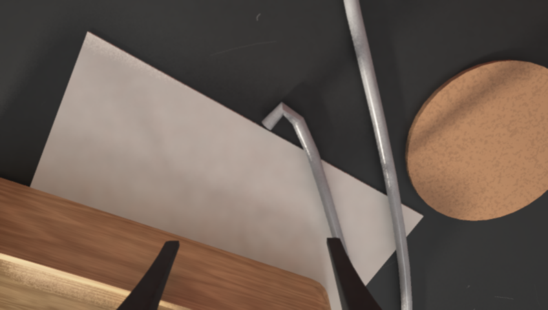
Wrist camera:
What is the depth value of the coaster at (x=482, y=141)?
7.4 in
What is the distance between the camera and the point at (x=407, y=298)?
8.6 in
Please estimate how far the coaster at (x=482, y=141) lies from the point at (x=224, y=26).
5.8 in
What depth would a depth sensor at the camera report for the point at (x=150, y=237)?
7.7 in
